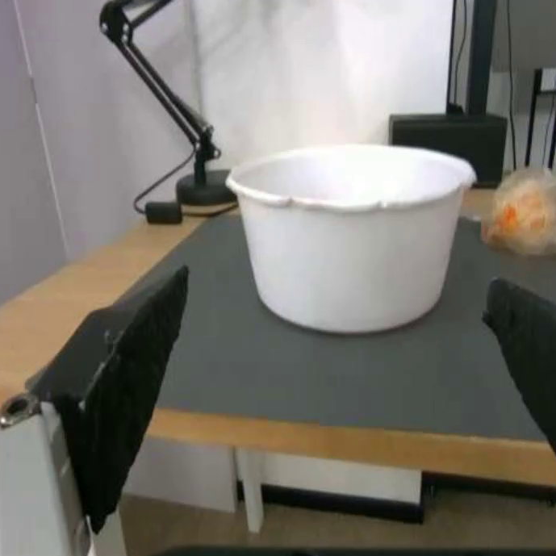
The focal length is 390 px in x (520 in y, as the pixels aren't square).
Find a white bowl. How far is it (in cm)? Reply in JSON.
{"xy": [351, 224], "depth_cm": 28.8}
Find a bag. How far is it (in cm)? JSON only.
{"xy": [533, 219], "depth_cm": 43.6}
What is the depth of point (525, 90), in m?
2.532
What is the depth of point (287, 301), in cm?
34.3
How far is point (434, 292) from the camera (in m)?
0.354
